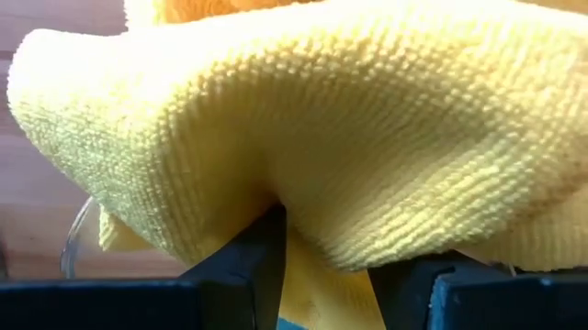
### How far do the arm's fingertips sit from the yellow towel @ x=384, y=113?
56 millimeters

